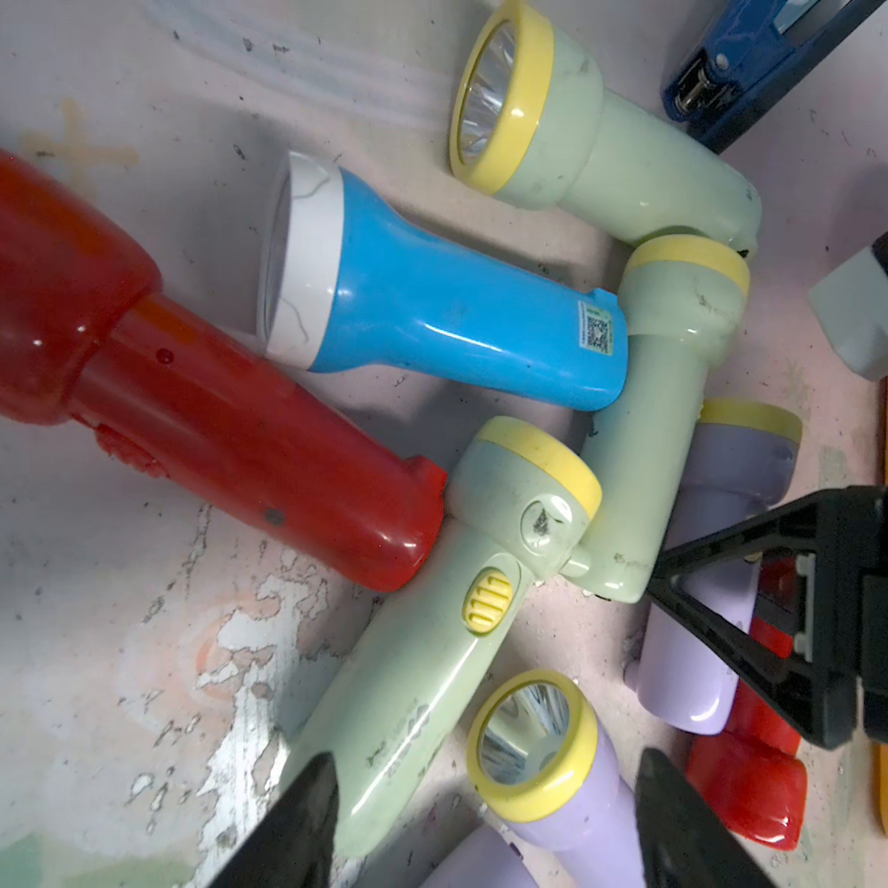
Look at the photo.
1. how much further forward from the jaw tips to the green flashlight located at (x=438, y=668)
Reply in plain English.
The axial distance from the jaws to the green flashlight located at (x=438, y=668) is 38 mm.
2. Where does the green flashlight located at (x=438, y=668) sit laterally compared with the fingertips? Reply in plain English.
In the left-right direction, the green flashlight located at (x=438, y=668) is displaced from the claw by 13 mm to the left.
